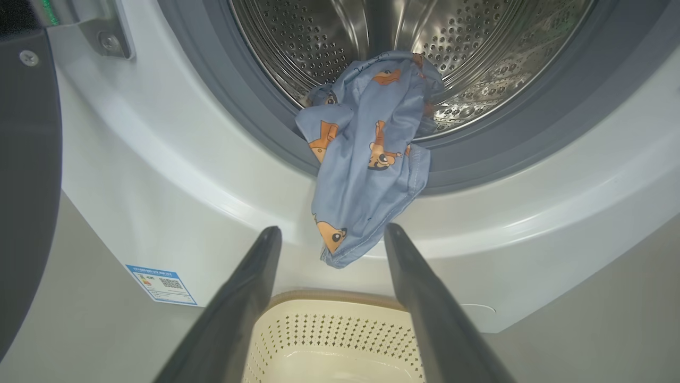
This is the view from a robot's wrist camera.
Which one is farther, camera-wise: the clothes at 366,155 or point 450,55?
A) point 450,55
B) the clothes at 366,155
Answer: A) point 450,55
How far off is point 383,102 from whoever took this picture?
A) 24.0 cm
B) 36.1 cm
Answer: A) 24.0 cm
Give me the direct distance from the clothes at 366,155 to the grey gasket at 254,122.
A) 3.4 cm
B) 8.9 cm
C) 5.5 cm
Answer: B) 8.9 cm
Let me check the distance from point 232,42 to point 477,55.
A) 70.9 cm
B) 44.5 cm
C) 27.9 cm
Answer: B) 44.5 cm
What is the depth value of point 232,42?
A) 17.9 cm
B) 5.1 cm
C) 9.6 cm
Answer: A) 17.9 cm
